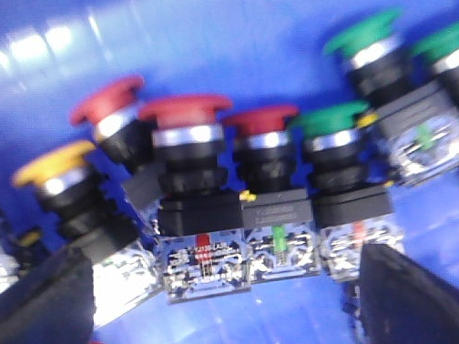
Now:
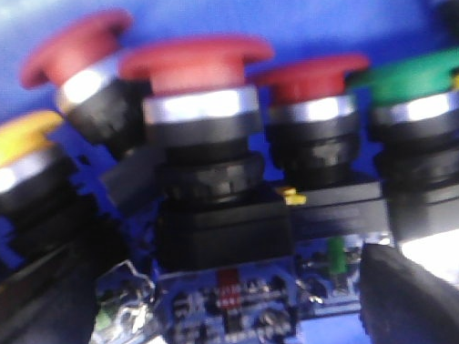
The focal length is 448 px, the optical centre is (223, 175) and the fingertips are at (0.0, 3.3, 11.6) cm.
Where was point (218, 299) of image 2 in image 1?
[197, 254]
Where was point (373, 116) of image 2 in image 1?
[304, 146]
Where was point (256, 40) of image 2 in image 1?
[221, 96]
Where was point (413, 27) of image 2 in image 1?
[332, 87]
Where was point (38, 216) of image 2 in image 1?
[77, 211]
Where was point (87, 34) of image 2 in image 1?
[116, 91]
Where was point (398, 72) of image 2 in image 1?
[317, 116]
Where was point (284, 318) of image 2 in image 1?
[238, 268]
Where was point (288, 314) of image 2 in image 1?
[240, 266]
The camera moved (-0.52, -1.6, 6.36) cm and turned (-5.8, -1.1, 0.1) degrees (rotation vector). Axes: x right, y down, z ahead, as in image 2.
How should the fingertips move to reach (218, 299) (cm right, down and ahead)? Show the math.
Match in image 1: (197, 254)
Lens distortion: small
With the camera's turn undone = (197, 254) rotated by (5.8, 1.1, -0.1) degrees = (206, 208)
Disparity in y = 208 - 299 = -91 px
Pixels from centre = 208 - 175 = 33 px
Depth = (focal length * move down - pixels from centre * move ahead) / disparity = (448 * (-1.6) - 33 * 6.36) / (-91) = (-716.8 - 209.88) / (-91) = -926.68 / (-91) = 10.2 cm
Right of the camera = (x - centre x) * depth / focal length = (218 - 223) * 10.2 / 448 = -0.1 cm
Down from the camera = (y - centre y) * depth / focal length = (299 - 175) * 10.2 / 448 = 2.8 cm
From the fingertips = (right, down, depth) - fingertips = (-0.1, 2.8, 10.2) - (0.0, 3.3, 11.6) = (-0.1, -0.5, -1.4) cm
Between the fingers? yes
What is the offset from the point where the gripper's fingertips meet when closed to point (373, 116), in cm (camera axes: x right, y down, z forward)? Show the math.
Match in image 1: (304, 146)
Lens distortion: small
With the camera's turn undone = (304, 146) rotated by (5.8, 1.1, -0.1) degrees = (314, 100)
Disparity in x = 314 - 373 = -59 px
Pixels from centre = 314 - 223 = 91 px
Depth = (focal length * move right - pixels from centre * move ahead) / disparity = (448 * (-0.52) - 91 * 6.36) / (-59) = (-232.96 - 578.76) / (-59) = -811.72 / (-59) = 13.8 cm
Right of the camera = (x - centre x) * depth / focal length = (373 - 223) * 13.8 / 448 = 4.6 cm
Down from the camera = (y - centre y) * depth / focal length = (116 - 175) * 13.8 / 448 = -1.8 cm
From the fingertips = (right, down, depth) - fingertips = (4.6, -1.8, 13.8) - (0.0, 3.3, 11.6) = (4.6, -5.1, 2.2) cm
Between the fingers? no
